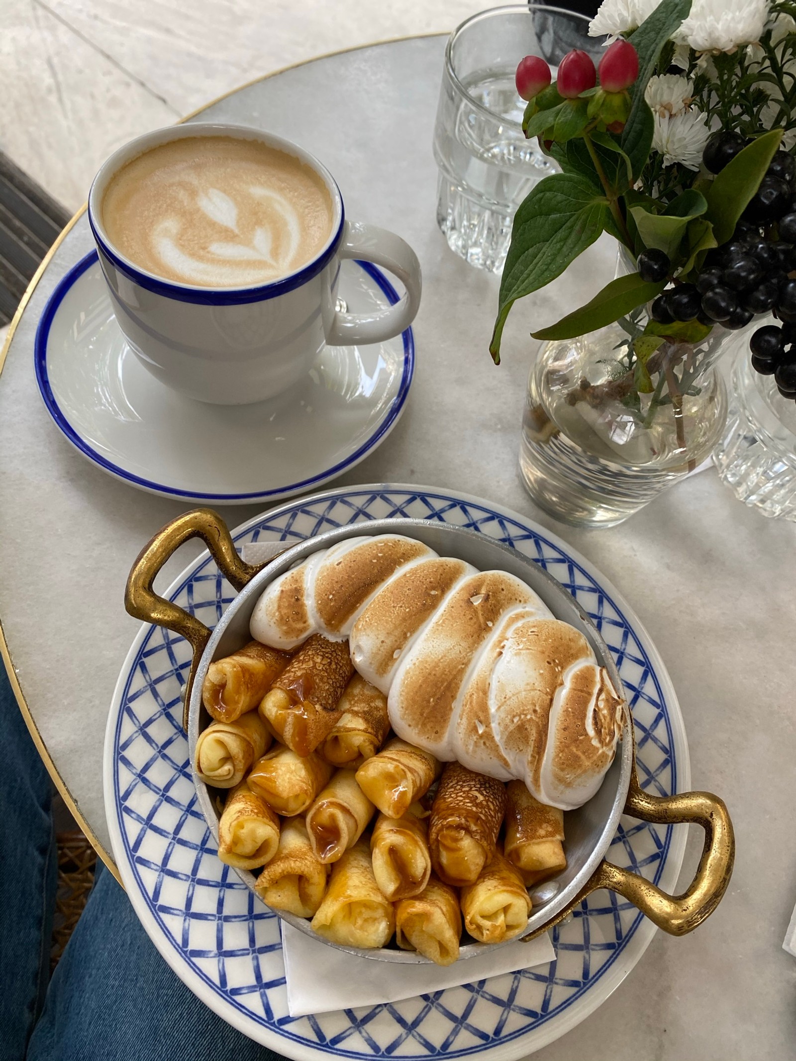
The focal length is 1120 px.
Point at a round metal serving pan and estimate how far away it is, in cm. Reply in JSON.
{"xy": [484, 557], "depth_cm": 43.3}
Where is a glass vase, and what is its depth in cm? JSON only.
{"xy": [620, 418], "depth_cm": 43.7}
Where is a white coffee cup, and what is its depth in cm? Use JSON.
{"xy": [257, 313], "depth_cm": 42.1}
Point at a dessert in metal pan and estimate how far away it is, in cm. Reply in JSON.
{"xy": [406, 744], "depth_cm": 40.2}
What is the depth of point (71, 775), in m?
0.424
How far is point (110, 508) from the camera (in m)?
0.480
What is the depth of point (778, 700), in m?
0.468
